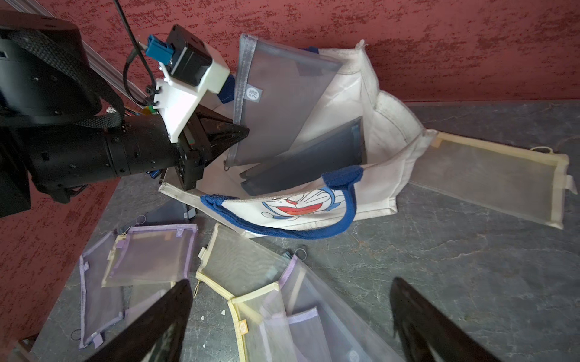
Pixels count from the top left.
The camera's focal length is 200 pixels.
Robot self-check: advance 0.49 meters in gripper direction; still short of the pencil pouch seen at x=276, y=103?

no

Along the tool's pointing axis, how far past the tip is the blue handle seen at x=308, y=233 in meters?

roughly 0.206 meters

What's the straight-line gap from fingertip to the canvas bag seen at x=386, y=125 in meters?

roughly 0.212 meters

what's the in-plane offset to the pencil pouch seen at x=276, y=103 from the tool tip's line
Report lengths in meters.

0.015 meters left / 0.049 meters up

left shift needed to align gripper with the blue handle seen at x=308, y=233?

no

